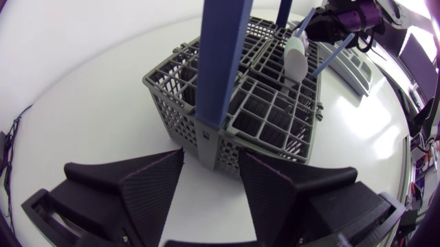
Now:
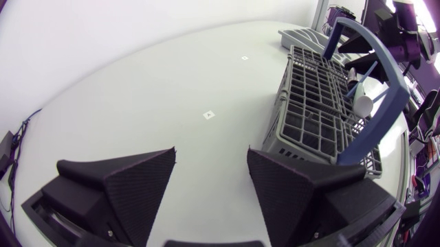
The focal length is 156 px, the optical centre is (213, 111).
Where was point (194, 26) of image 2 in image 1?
[195, 12]
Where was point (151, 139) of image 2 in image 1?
[148, 143]
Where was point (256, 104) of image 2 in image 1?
hidden
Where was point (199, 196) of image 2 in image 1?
[205, 210]
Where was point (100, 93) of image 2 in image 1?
[91, 87]
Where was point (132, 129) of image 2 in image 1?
[126, 130]
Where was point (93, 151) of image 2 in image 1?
[84, 156]
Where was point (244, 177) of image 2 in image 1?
hidden
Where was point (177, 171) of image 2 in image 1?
[179, 182]
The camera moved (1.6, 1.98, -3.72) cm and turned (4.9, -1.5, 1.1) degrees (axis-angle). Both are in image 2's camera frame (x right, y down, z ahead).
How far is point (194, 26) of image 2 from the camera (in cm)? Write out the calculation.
Same point in image 1: (195, 12)
Lens distortion: too large to triangulate
Estimated depth ≈ 55.8 cm
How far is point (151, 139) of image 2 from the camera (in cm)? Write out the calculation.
Same point in image 1: (148, 143)
Lens distortion: too large to triangulate
Estimated depth ≈ 25.1 cm
